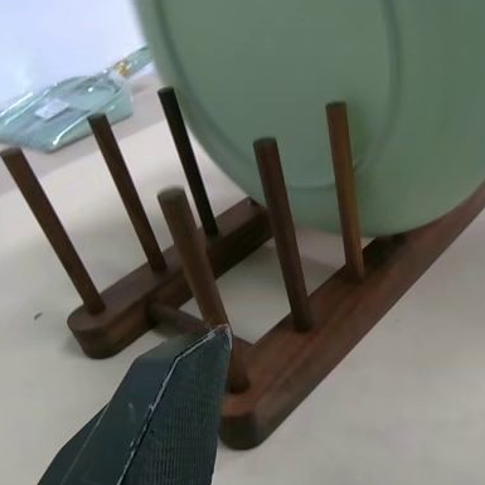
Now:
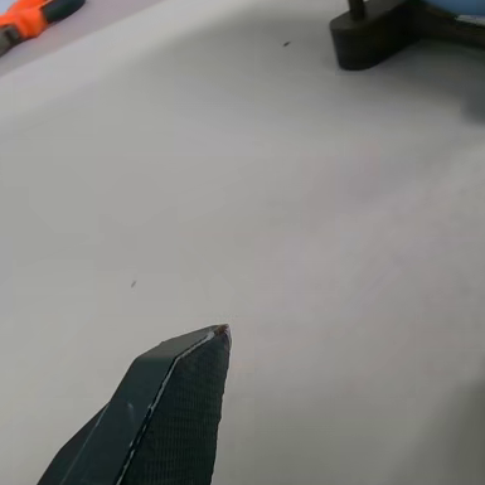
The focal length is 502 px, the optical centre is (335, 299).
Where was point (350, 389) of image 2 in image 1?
out of view
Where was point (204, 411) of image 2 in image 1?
on the gripper
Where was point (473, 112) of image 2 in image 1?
hidden
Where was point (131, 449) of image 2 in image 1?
on the gripper
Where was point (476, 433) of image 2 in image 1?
out of view
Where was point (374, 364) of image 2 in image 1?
out of view
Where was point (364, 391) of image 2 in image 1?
out of view
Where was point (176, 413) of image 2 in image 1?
on the gripper
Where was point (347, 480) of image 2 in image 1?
out of view
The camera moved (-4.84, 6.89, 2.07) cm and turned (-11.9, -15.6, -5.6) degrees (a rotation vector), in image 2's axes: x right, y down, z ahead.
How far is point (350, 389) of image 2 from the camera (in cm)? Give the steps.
Same point in image 1: out of view, so can't triangulate
Estimated depth ≈ 12.0 cm
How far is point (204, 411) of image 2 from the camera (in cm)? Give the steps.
Same point in image 1: it moves with the camera, so can't triangulate
Estimated depth ≈ 8.6 cm
